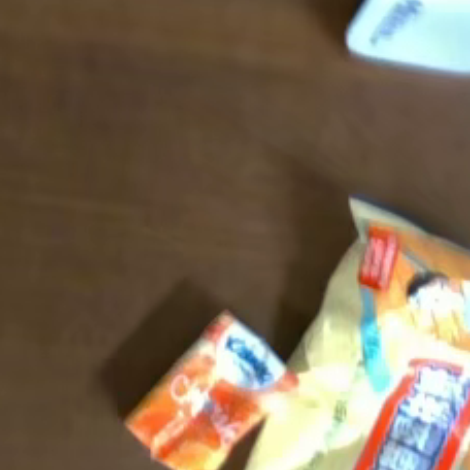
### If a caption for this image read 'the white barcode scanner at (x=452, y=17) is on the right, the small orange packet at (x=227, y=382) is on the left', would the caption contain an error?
No.

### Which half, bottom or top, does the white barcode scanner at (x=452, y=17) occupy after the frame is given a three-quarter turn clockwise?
Top.

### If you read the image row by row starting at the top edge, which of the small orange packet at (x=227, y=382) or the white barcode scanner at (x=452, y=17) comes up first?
The white barcode scanner.

